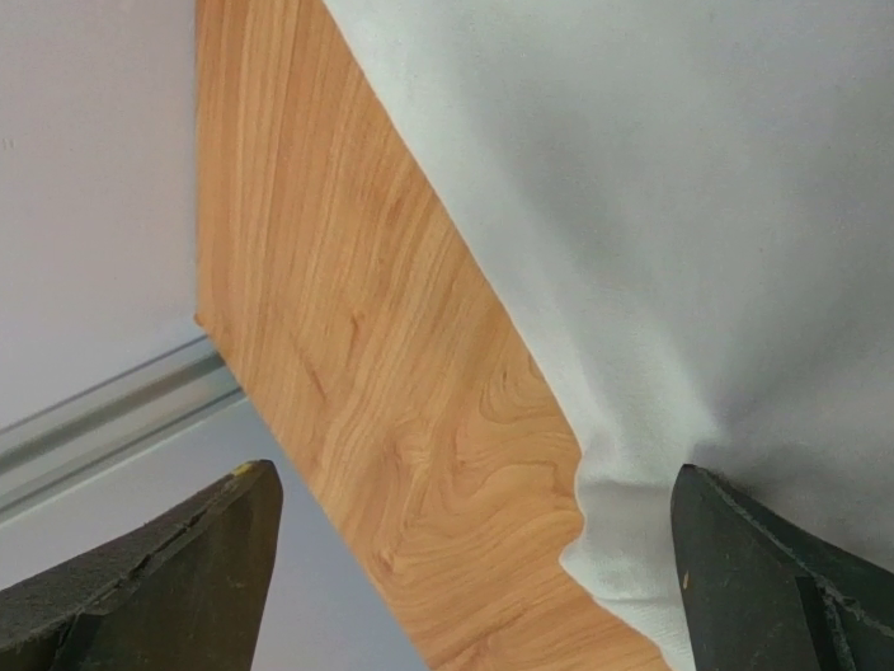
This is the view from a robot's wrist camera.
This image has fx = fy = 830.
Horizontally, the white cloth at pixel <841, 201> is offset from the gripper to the right.
